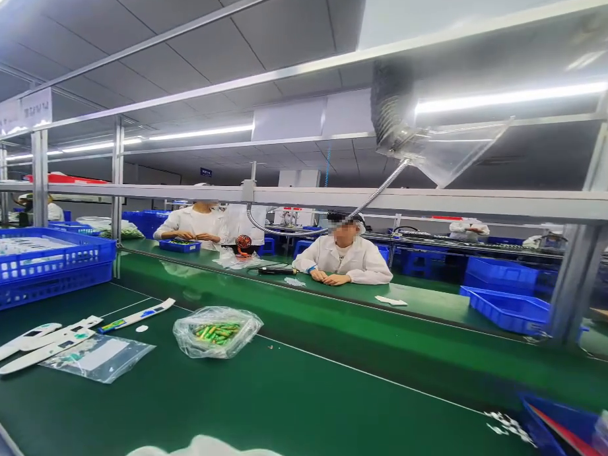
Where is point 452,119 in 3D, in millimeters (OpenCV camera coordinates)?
(479, -474, 751)

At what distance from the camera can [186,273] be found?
1.66m

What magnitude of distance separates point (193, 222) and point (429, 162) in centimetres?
153.3

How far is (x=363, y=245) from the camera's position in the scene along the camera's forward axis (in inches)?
47.78

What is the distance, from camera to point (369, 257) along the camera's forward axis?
1.17 m

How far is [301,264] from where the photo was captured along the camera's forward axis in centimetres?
113.3

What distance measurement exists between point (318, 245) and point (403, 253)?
3277 millimetres

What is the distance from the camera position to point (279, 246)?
529.7cm

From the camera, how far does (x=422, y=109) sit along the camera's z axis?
2.337 ft

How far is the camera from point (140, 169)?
563.6cm

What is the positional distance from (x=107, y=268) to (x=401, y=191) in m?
1.00

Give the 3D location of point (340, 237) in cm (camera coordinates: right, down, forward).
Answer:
(19.8, 7.4, 119.4)

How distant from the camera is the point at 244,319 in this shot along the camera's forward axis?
456 mm

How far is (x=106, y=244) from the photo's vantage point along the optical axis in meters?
0.66

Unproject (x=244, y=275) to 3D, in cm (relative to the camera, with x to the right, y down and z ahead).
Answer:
(-29.3, 30.9, 97.2)
